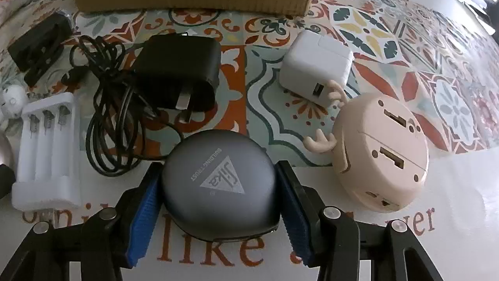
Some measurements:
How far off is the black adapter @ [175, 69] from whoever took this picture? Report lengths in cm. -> 13.1
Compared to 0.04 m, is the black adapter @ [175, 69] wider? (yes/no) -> Yes
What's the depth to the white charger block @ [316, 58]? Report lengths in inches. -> 5.6
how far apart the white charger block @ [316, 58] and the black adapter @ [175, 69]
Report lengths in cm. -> 8.7
